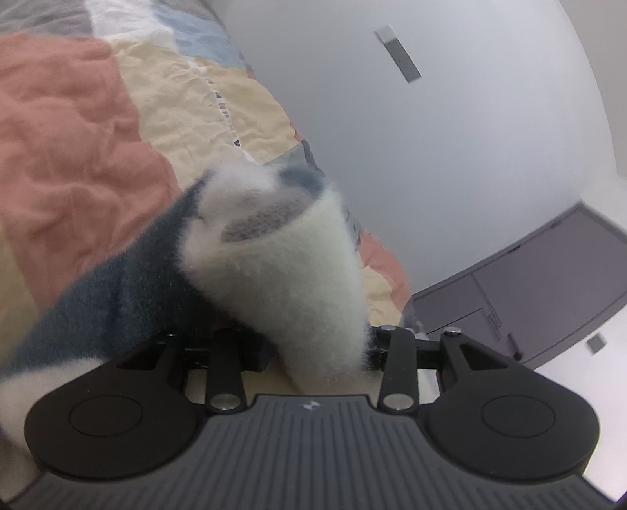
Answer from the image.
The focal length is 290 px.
Say which is nearer to the lens: the patchwork bed quilt at pixel (78, 157) or the grey cabinet at pixel (529, 282).
[a] the patchwork bed quilt
[b] the grey cabinet
Answer: [a]
The point at (488, 339) — depth?
[a] 2.86 metres
[b] 1.37 metres
[c] 12.52 metres
[d] 5.99 metres
Answer: [b]
Does the point at (367, 35) appear deeper in the image than the white wall at pixel (431, 157)?
[a] No
[b] Yes
Answer: [a]
